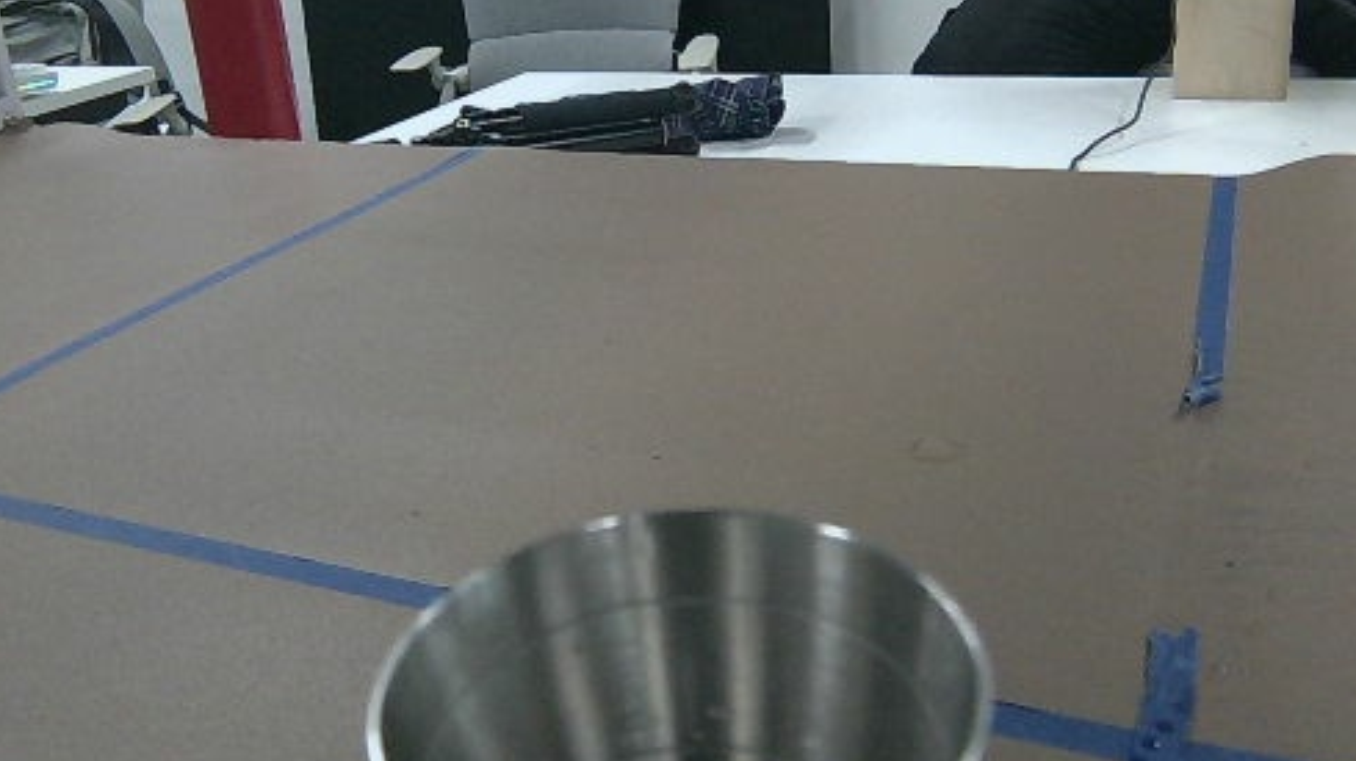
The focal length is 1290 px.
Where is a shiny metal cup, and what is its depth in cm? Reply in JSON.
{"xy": [662, 718], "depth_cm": 12.3}
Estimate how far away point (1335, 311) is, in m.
0.439
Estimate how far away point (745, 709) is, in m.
0.122
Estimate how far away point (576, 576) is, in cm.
11.9
